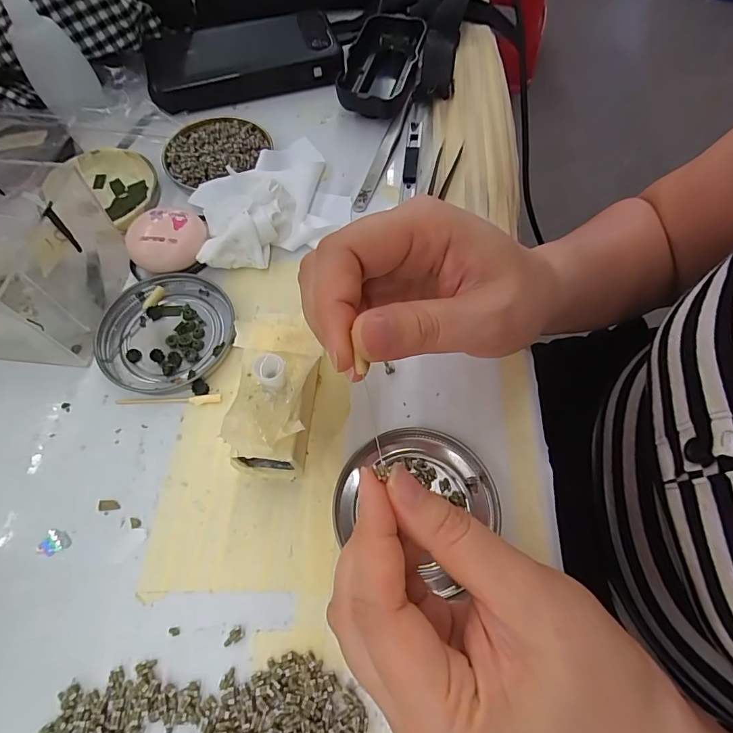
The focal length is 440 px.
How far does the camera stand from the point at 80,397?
25.0 cm

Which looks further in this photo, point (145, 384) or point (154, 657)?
point (145, 384)

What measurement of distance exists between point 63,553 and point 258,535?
3.75 inches

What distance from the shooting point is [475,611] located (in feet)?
0.481

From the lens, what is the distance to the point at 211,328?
0.267m

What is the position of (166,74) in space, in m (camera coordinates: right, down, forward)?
(-0.158, -0.229, 0.343)

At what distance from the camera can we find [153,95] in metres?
0.343

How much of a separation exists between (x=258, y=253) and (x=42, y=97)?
232 mm

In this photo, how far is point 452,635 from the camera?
166mm

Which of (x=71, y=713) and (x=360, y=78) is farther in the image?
(x=360, y=78)

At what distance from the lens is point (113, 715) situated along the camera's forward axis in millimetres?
183

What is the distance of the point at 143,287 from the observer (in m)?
0.276

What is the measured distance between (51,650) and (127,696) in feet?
0.142

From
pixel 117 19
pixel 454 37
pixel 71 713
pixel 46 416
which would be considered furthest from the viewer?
pixel 454 37

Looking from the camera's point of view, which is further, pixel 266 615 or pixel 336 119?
pixel 336 119

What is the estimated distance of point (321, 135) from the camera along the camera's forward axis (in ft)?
1.123

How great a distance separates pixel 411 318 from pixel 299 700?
16.6 centimetres

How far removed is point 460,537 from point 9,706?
0.691 feet

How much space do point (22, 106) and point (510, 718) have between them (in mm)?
486

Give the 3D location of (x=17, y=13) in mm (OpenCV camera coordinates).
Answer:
(-236, -239, 296)

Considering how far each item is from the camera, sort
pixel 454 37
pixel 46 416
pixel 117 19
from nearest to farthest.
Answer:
pixel 46 416, pixel 117 19, pixel 454 37

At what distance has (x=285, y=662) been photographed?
0.192 meters

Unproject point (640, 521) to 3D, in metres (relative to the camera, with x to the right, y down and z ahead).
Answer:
(0.172, 0.098, 0.274)
